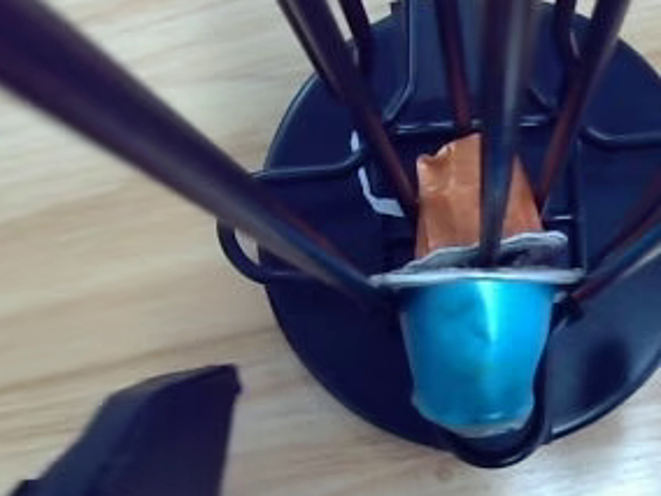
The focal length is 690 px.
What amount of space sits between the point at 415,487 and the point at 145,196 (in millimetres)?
102

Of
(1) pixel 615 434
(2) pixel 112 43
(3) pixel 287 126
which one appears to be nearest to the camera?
(1) pixel 615 434

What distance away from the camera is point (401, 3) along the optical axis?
18.1cm

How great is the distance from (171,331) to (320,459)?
51 mm

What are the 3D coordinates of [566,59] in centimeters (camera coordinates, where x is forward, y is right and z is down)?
(16.2, 5.4, -4.3)

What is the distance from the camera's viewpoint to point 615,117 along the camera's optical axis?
16.6 cm

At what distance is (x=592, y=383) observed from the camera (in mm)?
157

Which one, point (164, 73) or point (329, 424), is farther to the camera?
point (164, 73)

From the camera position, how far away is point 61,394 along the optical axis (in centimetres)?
19.1

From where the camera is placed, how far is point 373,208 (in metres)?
0.170

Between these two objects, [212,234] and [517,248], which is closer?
[517,248]

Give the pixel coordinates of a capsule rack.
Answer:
[485, 252]

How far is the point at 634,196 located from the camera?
162mm

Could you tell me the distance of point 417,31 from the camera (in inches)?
6.99

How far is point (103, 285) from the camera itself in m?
0.194

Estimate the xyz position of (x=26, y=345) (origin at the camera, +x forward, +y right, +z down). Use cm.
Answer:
(19.5, -7.8, 2.6)

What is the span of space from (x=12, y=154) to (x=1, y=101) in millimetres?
14
